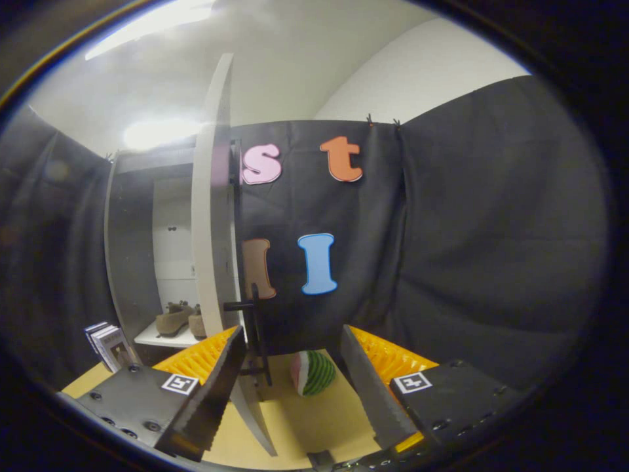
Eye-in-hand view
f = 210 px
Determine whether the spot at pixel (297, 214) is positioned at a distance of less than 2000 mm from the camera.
yes
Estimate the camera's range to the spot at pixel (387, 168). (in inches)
34.3 in
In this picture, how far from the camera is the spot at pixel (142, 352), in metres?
0.387 m
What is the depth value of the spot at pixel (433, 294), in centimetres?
69.5 cm
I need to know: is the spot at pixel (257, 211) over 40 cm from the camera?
yes
